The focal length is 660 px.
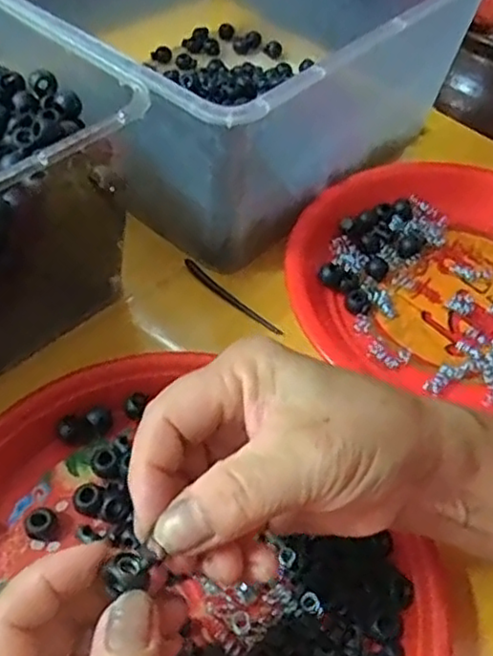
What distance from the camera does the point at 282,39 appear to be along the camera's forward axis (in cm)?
64.8

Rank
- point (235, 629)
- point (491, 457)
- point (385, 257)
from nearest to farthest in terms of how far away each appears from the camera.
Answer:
point (491, 457)
point (235, 629)
point (385, 257)

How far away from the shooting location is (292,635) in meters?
0.300

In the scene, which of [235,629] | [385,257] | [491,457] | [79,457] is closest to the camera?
[491,457]

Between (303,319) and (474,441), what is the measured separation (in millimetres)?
161

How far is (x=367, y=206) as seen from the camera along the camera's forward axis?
47.7 cm

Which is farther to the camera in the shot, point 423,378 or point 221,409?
point 423,378

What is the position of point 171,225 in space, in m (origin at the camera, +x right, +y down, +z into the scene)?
(-0.051, -0.070, 0.451)

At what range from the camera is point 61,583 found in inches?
8.50

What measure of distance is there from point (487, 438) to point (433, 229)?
24.8 centimetres

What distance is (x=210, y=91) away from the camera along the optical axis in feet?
1.802

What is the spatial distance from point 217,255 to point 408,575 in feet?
0.745

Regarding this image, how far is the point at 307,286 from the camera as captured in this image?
1.366 ft

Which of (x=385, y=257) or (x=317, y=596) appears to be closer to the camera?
(x=317, y=596)

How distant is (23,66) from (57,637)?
41.1 centimetres

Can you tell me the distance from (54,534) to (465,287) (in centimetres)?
29.5

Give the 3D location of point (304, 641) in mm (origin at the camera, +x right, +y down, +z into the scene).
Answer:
(25, 138, 299)

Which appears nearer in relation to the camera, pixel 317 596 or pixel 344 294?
pixel 317 596

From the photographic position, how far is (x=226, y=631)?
30.3cm

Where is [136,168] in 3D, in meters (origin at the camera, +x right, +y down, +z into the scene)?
(-0.072, -0.104, 0.427)

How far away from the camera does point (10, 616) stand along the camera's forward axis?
20.7cm

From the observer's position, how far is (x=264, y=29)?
64.8cm
